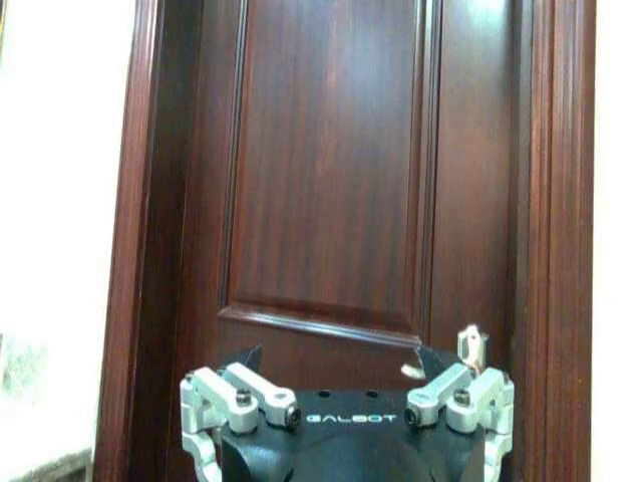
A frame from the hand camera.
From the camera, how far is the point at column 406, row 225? 0.567 m.
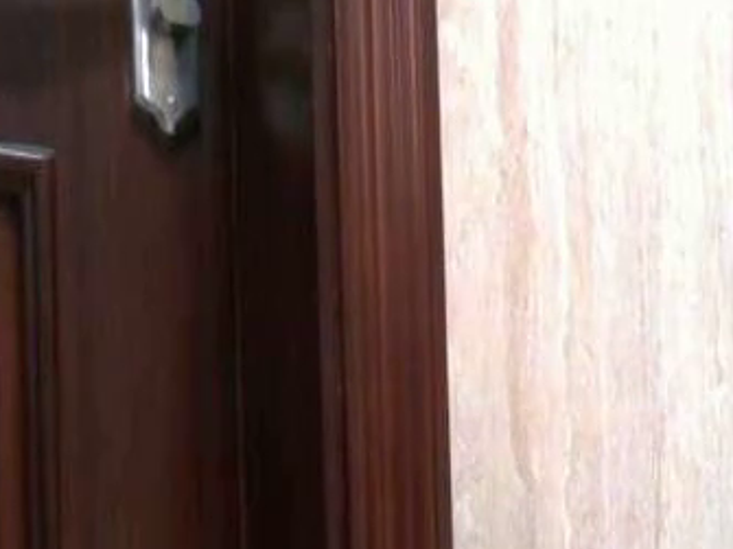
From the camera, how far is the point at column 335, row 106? 0.426 m.
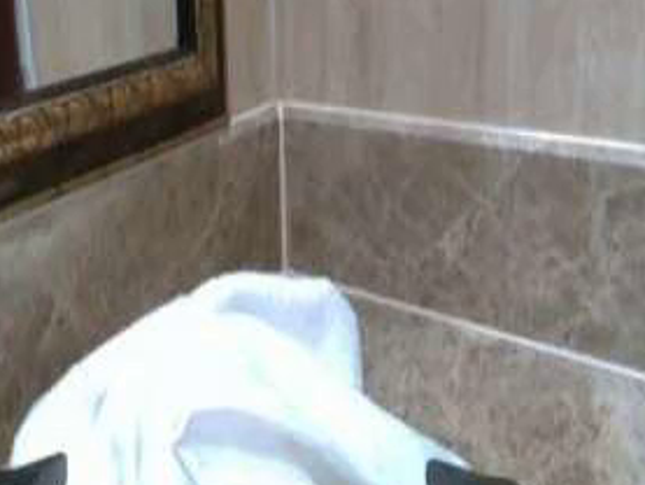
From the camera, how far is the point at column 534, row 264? 0.583 m.
